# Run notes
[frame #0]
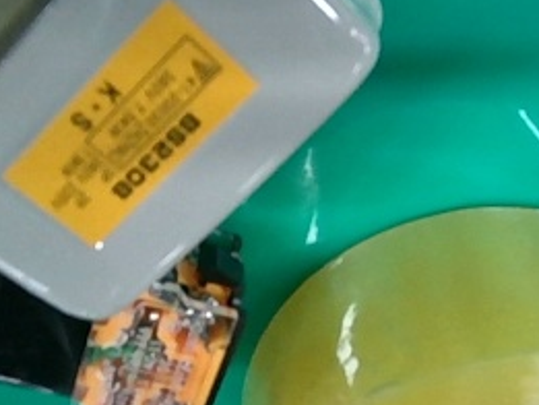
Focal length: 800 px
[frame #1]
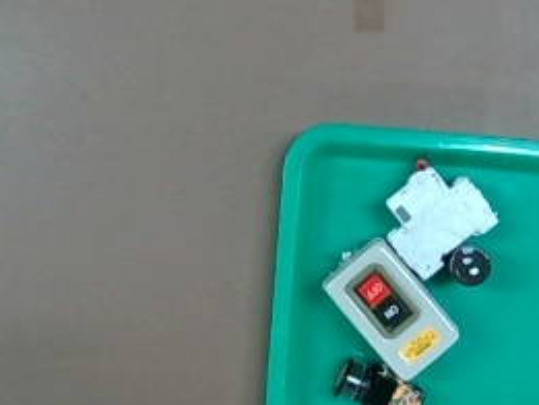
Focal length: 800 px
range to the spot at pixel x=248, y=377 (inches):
25.4
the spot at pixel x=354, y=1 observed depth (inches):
24.9
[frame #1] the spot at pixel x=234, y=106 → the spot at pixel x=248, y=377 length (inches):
8.5
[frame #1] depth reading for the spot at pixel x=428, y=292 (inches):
24.8
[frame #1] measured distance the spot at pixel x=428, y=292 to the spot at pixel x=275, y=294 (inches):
4.9
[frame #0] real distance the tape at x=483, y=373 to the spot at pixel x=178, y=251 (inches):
1.9
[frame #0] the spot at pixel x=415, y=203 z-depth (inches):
6.0
